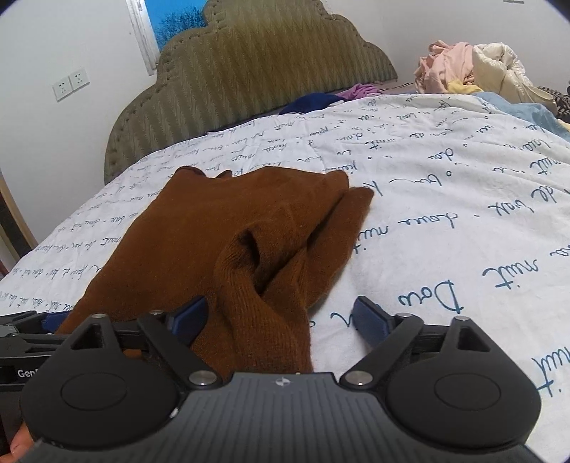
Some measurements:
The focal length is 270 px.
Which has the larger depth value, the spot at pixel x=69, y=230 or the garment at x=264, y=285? That would be the spot at pixel x=69, y=230.
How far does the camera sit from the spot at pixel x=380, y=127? It's about 410 millimeters away.
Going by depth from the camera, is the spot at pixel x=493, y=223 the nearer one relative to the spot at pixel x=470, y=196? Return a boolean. true
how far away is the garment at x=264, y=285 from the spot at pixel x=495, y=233 That's roughly 162 millimeters.
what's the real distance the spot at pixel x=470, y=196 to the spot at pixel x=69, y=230 Around 632 millimeters.
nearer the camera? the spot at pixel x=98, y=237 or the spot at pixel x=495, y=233 The spot at pixel x=495, y=233 is closer to the camera.
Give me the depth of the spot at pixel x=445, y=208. Maybe 181 millimeters.
